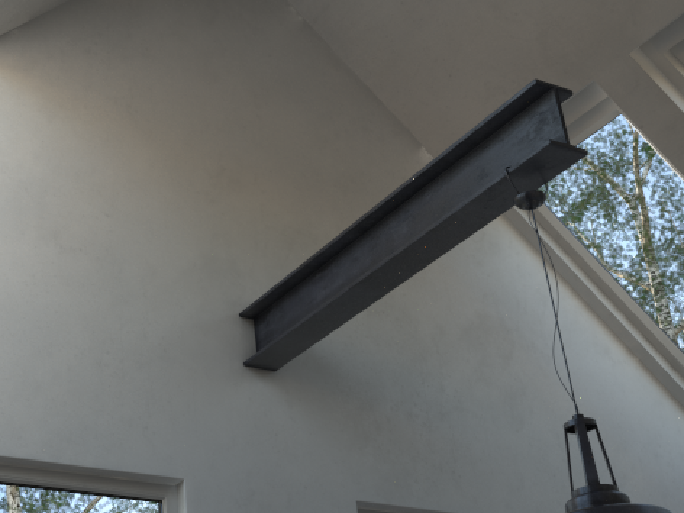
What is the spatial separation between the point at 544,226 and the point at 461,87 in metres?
0.77

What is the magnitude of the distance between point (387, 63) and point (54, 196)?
1.76 m

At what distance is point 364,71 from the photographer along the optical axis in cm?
558

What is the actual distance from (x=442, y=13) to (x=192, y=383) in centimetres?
192

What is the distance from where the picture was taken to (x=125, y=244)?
4453 millimetres

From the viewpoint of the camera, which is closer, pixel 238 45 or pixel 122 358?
pixel 122 358

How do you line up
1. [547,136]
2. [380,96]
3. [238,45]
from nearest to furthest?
1. [547,136]
2. [238,45]
3. [380,96]

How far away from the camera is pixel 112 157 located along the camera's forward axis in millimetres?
4597

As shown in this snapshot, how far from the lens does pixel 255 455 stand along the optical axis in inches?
172

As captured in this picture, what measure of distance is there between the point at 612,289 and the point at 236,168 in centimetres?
184

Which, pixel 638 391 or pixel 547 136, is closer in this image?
pixel 547 136

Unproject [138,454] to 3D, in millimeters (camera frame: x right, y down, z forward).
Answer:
(-675, 649, 4097)

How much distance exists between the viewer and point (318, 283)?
4.33 metres

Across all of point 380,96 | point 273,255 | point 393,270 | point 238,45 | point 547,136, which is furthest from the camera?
point 380,96

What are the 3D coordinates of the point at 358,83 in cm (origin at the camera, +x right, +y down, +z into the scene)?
(7, -75, 559)

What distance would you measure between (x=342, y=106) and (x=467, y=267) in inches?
33.6

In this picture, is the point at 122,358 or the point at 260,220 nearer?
the point at 122,358

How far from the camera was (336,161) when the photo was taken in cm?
528

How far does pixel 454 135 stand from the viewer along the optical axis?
554 centimetres

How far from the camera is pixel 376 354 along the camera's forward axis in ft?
16.1

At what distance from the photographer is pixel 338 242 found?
4.19m

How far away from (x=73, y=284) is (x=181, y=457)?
69 centimetres

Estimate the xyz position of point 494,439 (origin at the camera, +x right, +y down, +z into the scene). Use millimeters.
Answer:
(575, 717, 5081)
